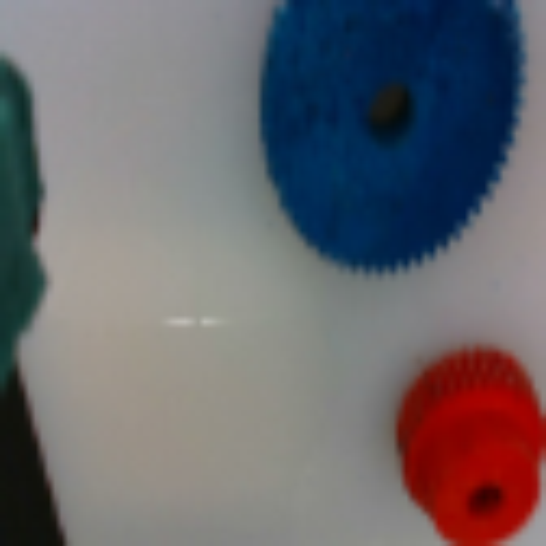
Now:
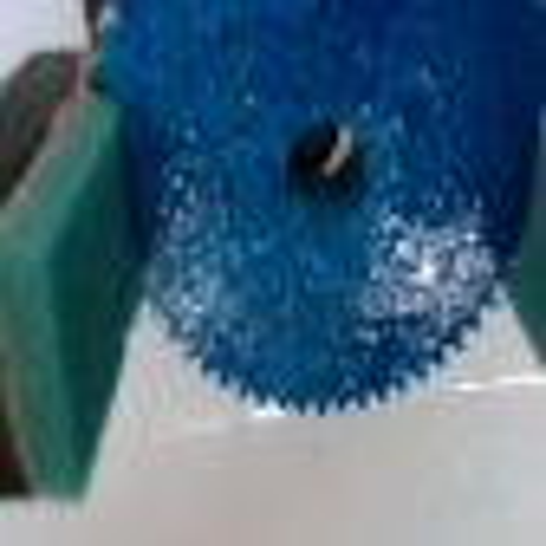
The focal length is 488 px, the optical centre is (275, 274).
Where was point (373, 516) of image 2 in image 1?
out of view
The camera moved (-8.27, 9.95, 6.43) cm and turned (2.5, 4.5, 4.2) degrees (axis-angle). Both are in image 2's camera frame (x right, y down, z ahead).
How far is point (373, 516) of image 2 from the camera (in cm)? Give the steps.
In image 1: out of view, so can't triangulate
Depth ≈ 39.5 cm
